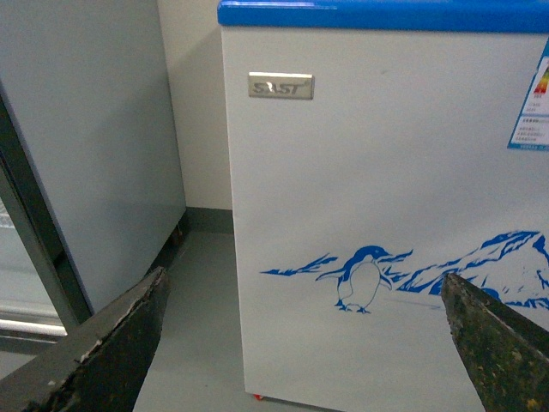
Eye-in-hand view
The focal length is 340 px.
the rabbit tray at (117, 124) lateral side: rabbit tray not visible
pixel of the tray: not found
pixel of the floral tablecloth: not in frame
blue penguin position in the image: (360, 278)
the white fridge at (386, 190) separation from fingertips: 333 mm
